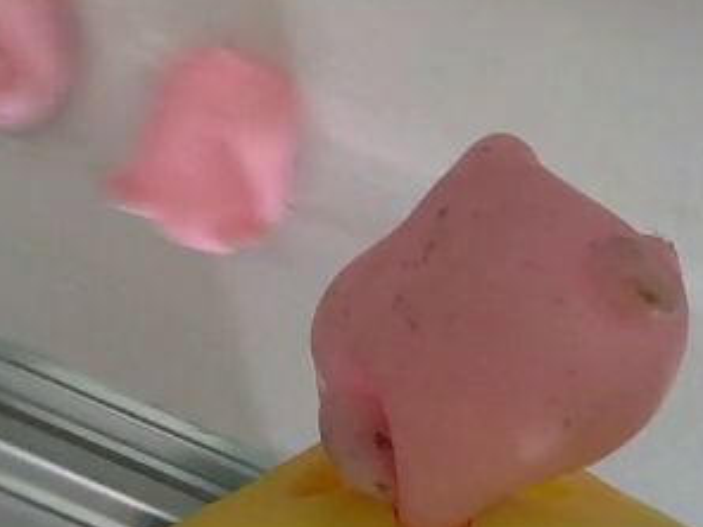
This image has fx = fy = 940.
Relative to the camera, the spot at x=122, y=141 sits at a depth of 21.1 centimeters.
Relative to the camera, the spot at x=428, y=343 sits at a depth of 7.7 centimeters.
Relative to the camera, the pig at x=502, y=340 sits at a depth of 7.4 centimeters.
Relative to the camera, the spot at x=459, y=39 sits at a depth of 18.3 centimeters.
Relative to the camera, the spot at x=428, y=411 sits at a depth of 7.6 centimeters.
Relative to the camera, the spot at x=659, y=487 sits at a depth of 22.4 centimeters.
